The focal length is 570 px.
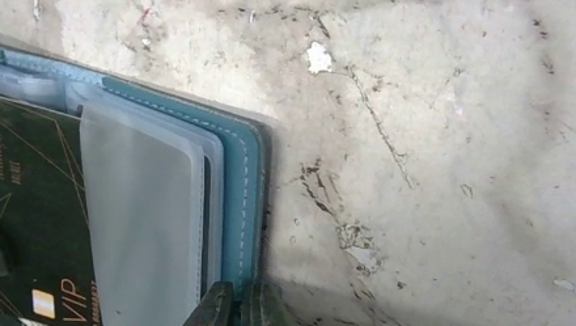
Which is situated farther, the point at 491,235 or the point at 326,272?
the point at 326,272

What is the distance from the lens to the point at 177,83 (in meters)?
0.149

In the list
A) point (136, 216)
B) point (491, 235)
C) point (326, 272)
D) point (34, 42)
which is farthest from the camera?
point (34, 42)

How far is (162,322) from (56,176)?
56 mm

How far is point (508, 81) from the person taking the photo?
0.341ft

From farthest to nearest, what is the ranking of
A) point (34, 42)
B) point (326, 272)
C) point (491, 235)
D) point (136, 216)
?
point (34, 42), point (136, 216), point (326, 272), point (491, 235)

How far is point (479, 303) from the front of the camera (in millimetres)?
117

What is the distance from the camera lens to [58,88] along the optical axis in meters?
0.169

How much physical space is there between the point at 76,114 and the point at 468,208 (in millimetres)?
113

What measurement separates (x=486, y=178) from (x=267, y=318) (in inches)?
1.98

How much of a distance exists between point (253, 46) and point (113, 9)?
47mm

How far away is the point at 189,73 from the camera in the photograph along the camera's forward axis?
14.6 centimetres

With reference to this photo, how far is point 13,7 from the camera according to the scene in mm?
180

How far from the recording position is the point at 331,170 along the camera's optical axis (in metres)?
0.129

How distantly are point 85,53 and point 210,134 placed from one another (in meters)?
0.055

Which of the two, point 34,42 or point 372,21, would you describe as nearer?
point 372,21

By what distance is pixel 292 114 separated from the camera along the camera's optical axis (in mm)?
132

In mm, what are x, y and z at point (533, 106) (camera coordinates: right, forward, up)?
(43, 103, 10)

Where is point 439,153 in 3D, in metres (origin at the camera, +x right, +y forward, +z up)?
(0.030, 0.114, 0.002)

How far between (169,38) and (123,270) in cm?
7.0

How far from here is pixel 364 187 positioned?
0.126 m

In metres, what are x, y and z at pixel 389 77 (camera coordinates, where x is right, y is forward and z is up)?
(0.020, 0.116, 0.017)

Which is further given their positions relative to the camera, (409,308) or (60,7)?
(60,7)
